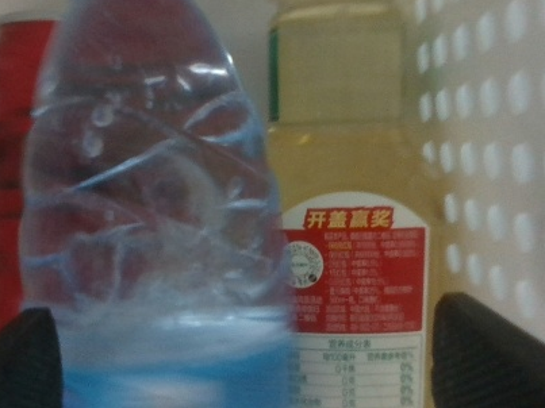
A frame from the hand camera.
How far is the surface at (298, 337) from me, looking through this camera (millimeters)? Around 171 mm
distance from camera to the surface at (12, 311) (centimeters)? Around 22 cm
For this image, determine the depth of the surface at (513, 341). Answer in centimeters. Around 10 cm
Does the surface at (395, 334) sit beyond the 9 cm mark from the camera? Yes
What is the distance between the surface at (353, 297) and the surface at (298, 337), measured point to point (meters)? Around 0.02 m
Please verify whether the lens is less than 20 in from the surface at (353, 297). Yes
